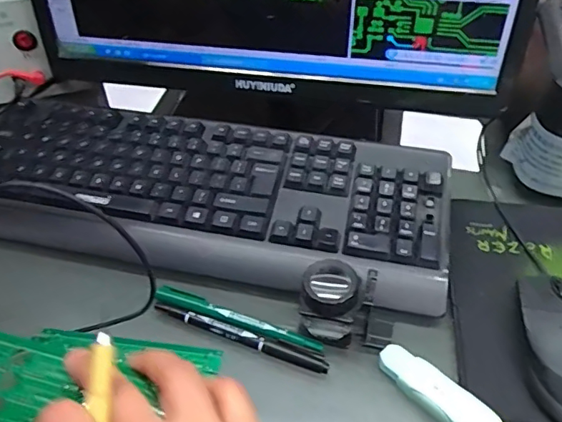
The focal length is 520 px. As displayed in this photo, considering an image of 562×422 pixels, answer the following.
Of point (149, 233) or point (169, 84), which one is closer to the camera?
point (149, 233)

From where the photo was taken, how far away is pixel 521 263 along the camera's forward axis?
17.47 inches

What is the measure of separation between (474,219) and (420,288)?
110 millimetres

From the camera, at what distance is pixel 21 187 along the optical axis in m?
0.46

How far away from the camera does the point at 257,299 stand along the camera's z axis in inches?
16.39

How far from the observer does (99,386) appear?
0.22 metres

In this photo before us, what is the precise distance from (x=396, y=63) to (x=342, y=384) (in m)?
0.28

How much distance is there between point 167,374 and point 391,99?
0.35 meters

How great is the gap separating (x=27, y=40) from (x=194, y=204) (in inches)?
10.45

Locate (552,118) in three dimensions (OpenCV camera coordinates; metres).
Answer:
(0.226, -0.077, 0.436)

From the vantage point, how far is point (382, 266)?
16.03 inches

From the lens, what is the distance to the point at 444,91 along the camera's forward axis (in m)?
0.47

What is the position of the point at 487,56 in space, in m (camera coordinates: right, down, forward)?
(0.175, -0.132, 0.445)

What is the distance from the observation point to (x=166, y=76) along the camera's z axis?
0.51 m

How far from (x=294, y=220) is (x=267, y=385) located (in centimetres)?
13.4

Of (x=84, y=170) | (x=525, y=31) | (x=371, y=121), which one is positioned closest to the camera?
(x=525, y=31)

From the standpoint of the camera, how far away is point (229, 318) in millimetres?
391

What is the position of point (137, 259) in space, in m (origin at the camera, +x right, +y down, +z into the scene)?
(-0.120, 0.040, 0.437)

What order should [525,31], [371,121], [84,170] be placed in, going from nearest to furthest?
1. [525,31]
2. [84,170]
3. [371,121]

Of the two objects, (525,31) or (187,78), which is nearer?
(525,31)

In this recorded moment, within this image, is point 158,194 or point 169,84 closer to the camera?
point 158,194

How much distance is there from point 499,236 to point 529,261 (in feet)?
0.10

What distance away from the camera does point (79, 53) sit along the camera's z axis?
1.703 ft
